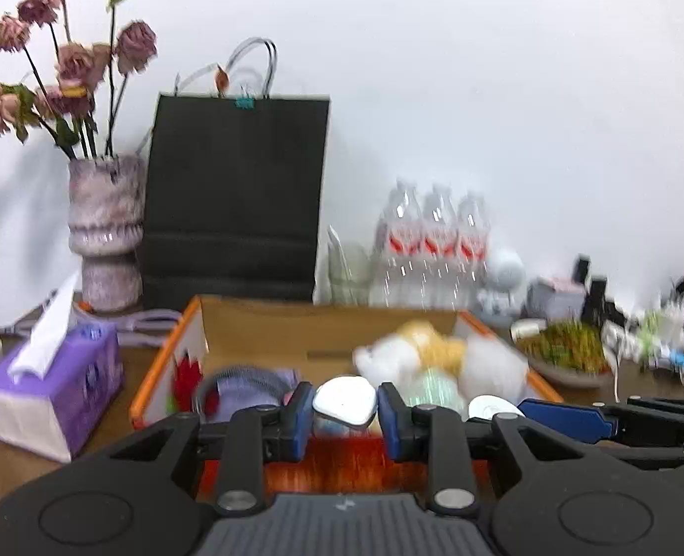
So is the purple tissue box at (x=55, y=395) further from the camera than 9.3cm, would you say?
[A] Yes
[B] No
[A] Yes
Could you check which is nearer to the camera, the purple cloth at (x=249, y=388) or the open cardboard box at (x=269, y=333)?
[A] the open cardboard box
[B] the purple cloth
[B] the purple cloth
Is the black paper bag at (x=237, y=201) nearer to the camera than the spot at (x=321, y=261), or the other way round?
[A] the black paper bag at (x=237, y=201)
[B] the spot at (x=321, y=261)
[A] the black paper bag at (x=237, y=201)
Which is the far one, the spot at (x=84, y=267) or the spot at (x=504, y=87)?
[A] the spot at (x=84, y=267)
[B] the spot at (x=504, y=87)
[B] the spot at (x=504, y=87)
